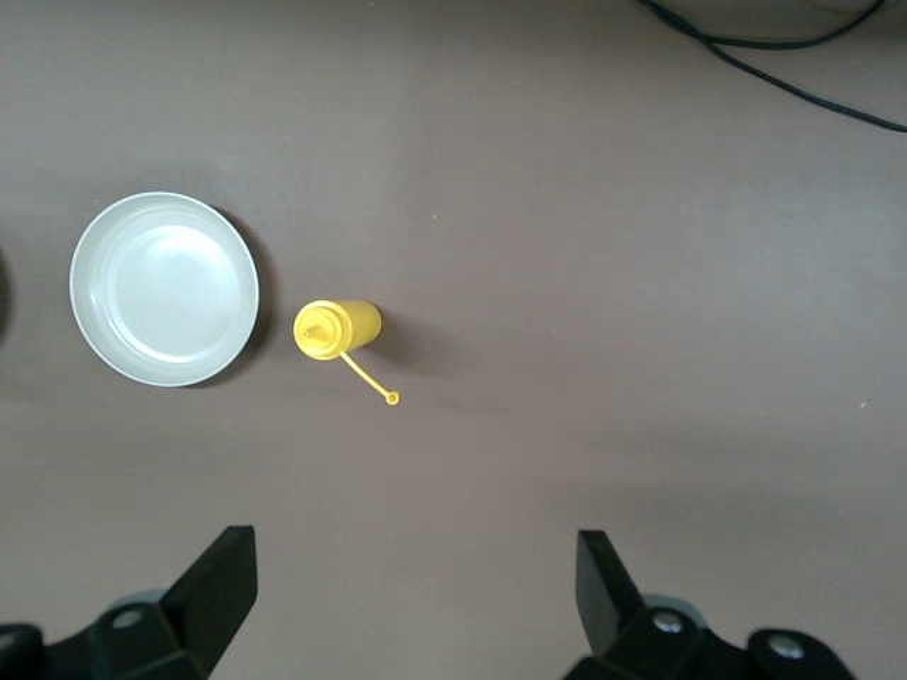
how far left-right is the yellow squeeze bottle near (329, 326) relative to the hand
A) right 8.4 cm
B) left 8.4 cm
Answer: B
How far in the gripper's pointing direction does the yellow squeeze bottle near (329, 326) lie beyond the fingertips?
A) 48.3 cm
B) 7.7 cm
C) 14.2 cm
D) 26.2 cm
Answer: D
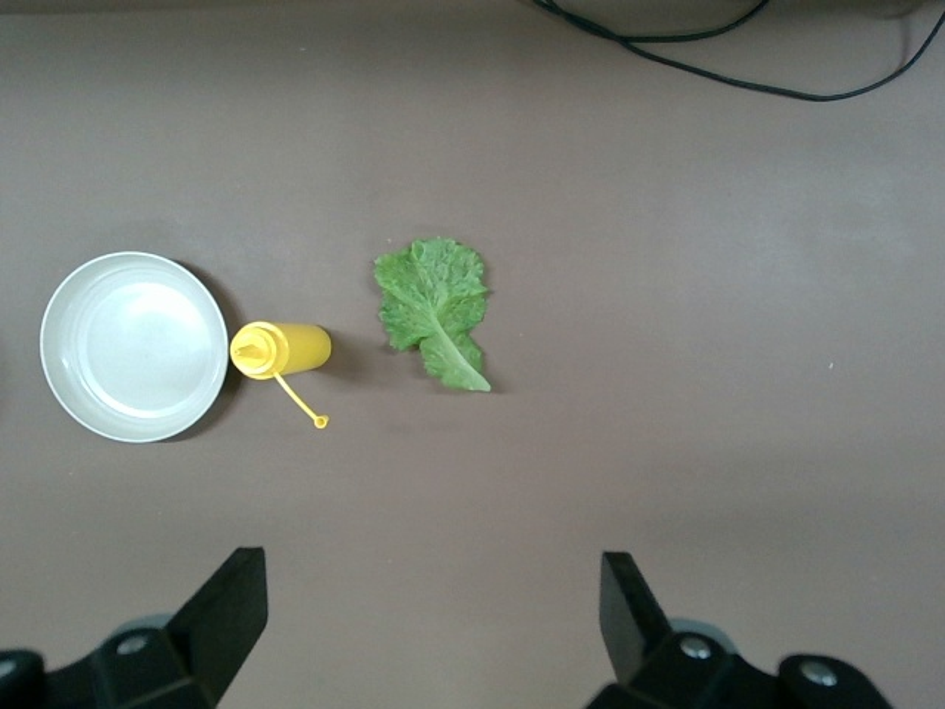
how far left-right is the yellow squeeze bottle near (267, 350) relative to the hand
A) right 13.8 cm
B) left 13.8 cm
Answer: B
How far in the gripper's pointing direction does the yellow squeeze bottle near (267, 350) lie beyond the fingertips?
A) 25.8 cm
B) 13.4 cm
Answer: A
